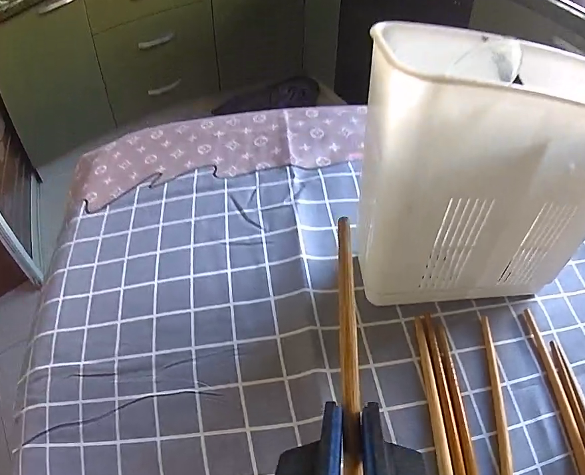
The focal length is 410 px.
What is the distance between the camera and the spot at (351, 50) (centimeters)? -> 145.2
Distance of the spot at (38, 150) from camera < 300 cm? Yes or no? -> Yes.
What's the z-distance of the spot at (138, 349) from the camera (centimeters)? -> 23.8
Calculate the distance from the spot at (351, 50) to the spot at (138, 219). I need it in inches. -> 54.3
